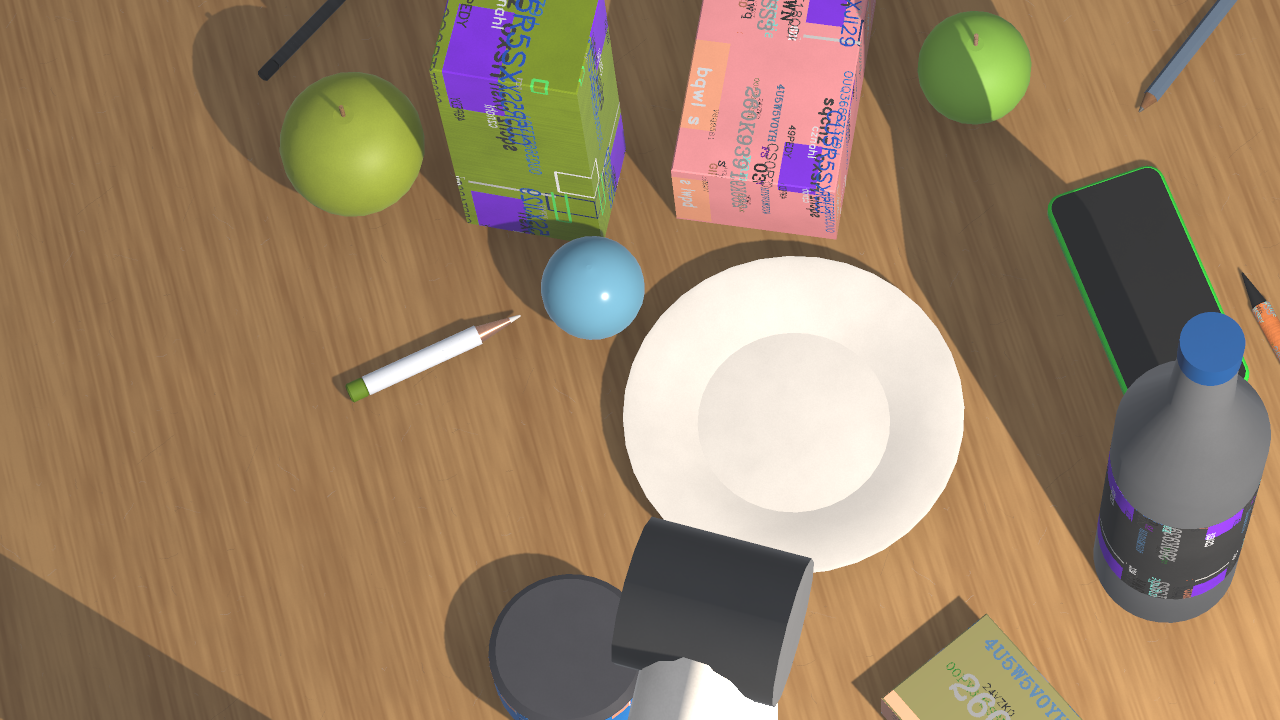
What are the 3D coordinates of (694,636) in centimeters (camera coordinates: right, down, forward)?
(1.8, 9.3, 123.8)

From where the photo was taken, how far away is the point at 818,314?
2.027m

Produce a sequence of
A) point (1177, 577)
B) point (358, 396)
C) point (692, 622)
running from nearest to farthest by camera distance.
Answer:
point (692, 622)
point (1177, 577)
point (358, 396)

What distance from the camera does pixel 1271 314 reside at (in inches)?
79.10

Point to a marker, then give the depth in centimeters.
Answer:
[424, 359], 202.9 centimeters

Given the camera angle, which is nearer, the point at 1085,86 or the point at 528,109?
the point at 528,109

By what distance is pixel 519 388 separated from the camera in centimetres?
203.0

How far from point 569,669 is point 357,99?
0.339m

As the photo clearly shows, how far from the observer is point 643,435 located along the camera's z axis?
1999 mm

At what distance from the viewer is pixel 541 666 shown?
1.933m

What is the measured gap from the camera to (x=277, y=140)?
82.52 inches

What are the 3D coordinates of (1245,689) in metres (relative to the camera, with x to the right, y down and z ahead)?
(0.319, 0.174, 1.942)

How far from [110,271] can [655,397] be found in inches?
12.60

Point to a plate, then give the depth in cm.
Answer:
[795,410], 201.2 cm

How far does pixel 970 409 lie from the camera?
2.010 metres

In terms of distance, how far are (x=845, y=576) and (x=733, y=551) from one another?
0.736 metres

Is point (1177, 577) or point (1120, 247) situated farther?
point (1120, 247)

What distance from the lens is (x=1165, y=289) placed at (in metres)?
2.021

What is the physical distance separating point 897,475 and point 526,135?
272 mm
